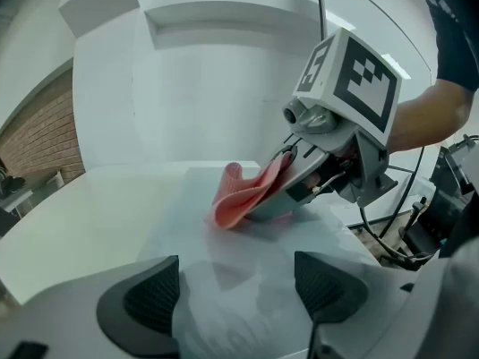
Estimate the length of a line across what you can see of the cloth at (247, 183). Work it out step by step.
Physical size ≈ 4.4 cm
Endpoints: (228, 164), (262, 198)
Size in pixels = √((262 - 228)² + (198 - 164)²) = 48 px
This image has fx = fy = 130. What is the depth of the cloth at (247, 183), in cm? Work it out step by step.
Distance = focal length · physical size / size in pixels = 130 · 4.4 / 48 = 11.9 cm
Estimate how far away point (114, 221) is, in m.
0.20
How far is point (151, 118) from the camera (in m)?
0.46
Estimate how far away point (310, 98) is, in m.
0.08
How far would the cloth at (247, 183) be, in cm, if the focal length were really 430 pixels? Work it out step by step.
Distance = focal length · physical size / size in pixels = 430 · 4.4 / 48 = 39.4 cm
